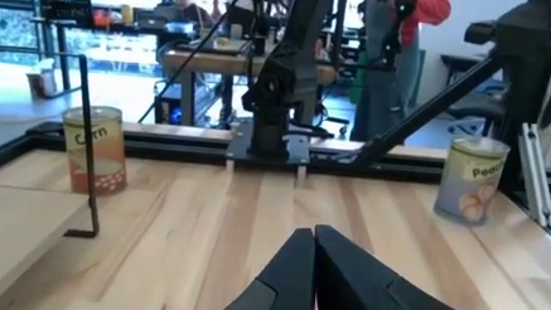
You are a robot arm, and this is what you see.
Give the depth of pixel (42, 294) relative to the camera.
0.326 m
How far off is pixel (330, 185) from whoever took this picture?
0.589 m
Report the depth value at pixel (148, 62).
3.640 m
Range to pixel (107, 229)?
0.429 m
So how far away from us is pixel (156, 285) in this picture?
0.351 m
